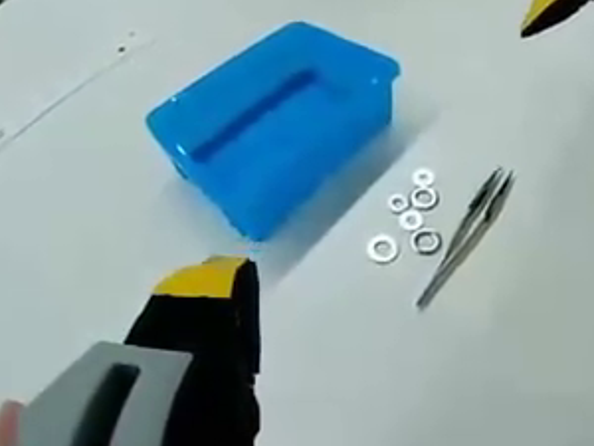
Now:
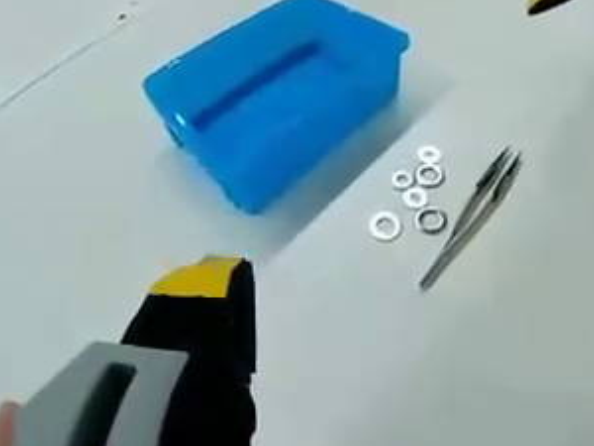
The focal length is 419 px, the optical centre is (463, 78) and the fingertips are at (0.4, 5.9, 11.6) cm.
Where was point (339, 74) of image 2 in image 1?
[334, 102]
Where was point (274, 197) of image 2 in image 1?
[277, 224]
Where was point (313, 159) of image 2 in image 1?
[312, 187]
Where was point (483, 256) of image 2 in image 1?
[479, 274]
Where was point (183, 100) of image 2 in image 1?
[185, 132]
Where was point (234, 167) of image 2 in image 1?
[239, 197]
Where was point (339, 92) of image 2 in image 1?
[335, 120]
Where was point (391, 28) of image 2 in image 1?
[381, 56]
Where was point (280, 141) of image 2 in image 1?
[279, 172]
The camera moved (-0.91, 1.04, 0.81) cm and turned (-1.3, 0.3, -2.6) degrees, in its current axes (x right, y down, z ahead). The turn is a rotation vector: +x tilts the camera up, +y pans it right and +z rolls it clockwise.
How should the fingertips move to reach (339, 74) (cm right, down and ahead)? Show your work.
In image 1: (334, 102)
Lens distortion: small
Corrected for the turn = (334, 102) rotated by (1.3, -0.3, 2.6) degrees = (331, 87)
Parallax in y = 87 − 74 = 13 px
Pixels from centre = 87 − 78 = 9 px
Depth = (focal length × move down − pixels from centre × move ahead) / parallax = (419 × 1.04 − 9 × 0.81) / 13 = (435.76 − 7.29) / 13 = 428.47 / 13 = 33.0 cm
Right of the camera ≈ -10.1 cm
Down from the camera ≈ -0.3 cm
Offset = (right, down, depth) − fingertips = (-10.1, -0.3, 33.0) − (0.4, 5.9, 11.6) = (-10.5, -6.2, 21.4) cm
Between the fingers? no
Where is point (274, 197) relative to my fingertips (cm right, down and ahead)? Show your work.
In image 1: (277, 224)
Lens distortion: too large to triangulate
Depth ≈ 23.3 cm
Right of the camera ≈ -11.7 cm
Down from the camera ≈ 7.4 cm
Offset = (right, down, depth) − fingertips = (-11.7, 7.4, 23.3) − (0.4, 5.9, 11.6) = (-12.1, 1.5, 11.7) cm
Between the fingers? no
